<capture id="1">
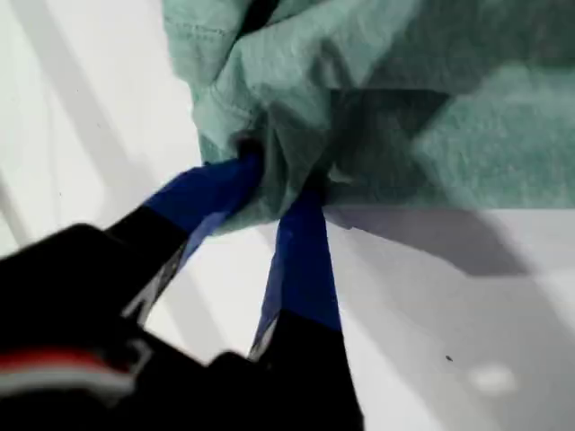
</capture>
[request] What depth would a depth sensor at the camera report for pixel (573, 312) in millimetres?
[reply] 124 mm
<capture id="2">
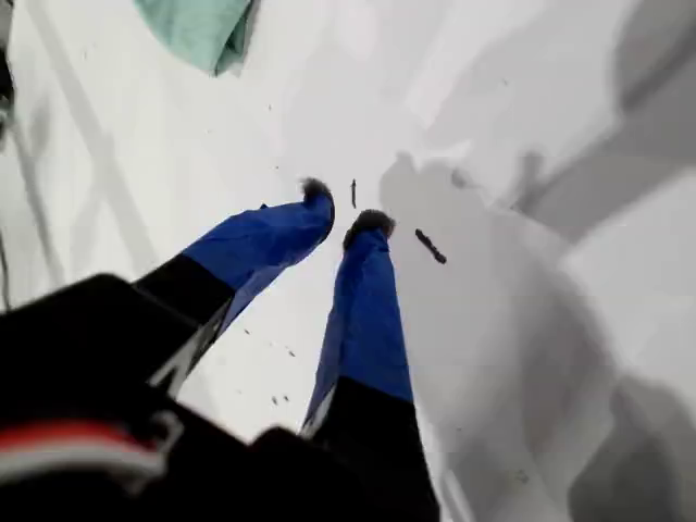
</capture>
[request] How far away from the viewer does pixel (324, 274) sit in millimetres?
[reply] 221 mm
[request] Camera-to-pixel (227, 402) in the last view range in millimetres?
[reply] 284 mm
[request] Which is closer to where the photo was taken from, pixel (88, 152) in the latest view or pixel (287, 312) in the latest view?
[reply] pixel (287, 312) in the latest view
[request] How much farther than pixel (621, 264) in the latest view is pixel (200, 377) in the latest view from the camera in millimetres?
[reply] 161 mm
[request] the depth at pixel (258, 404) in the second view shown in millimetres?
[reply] 266 mm
